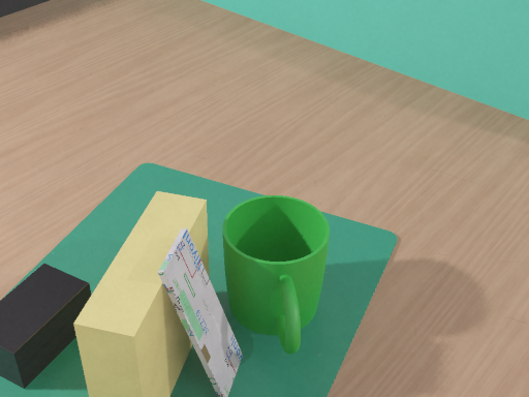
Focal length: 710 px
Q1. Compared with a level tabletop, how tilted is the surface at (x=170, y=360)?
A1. 90°.

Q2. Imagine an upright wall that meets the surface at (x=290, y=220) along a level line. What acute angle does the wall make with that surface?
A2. 2°.

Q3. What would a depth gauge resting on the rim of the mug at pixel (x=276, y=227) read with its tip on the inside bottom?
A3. 7 centimeters.

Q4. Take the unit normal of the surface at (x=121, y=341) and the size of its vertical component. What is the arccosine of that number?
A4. 90°.

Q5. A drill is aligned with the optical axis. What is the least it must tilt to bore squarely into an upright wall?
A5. 38°.

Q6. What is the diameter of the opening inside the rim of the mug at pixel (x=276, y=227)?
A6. 7 centimeters.

